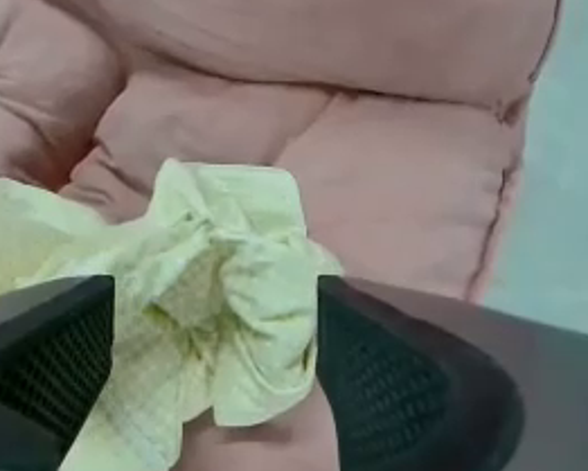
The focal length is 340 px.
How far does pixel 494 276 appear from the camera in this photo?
24.9cm

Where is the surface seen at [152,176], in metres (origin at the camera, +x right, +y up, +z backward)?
(-0.125, 0.047, -0.285)

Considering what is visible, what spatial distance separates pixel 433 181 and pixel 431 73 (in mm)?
71

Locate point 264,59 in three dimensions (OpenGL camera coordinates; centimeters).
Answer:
(-1.8, 13.0, -23.3)

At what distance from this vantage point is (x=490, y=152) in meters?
0.235

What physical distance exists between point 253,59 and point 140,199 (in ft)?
0.532

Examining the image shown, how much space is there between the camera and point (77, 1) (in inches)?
9.33

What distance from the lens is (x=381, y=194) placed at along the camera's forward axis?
231mm

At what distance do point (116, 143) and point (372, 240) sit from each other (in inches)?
9.37

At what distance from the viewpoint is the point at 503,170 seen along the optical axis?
245 mm

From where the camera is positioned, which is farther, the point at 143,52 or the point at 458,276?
the point at 143,52

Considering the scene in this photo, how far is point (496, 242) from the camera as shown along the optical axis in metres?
0.249

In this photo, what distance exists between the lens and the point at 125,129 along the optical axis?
11.10 inches

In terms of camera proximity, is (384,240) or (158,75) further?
(158,75)

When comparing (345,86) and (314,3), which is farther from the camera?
(345,86)

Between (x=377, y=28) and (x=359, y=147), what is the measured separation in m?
0.083

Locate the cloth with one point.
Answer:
(172, 285)

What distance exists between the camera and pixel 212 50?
23.7cm
